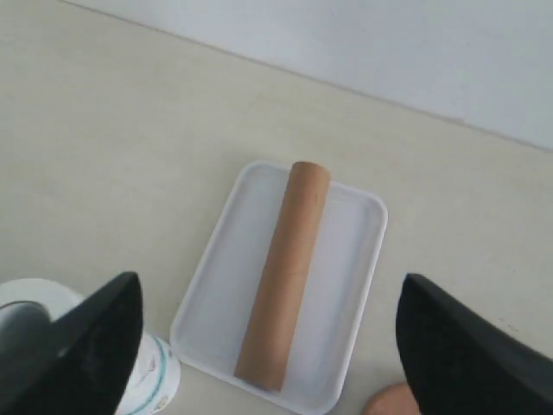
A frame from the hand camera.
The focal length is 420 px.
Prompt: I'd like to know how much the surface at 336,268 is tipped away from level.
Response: 1 deg

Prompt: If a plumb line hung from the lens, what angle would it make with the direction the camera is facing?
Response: 23 deg

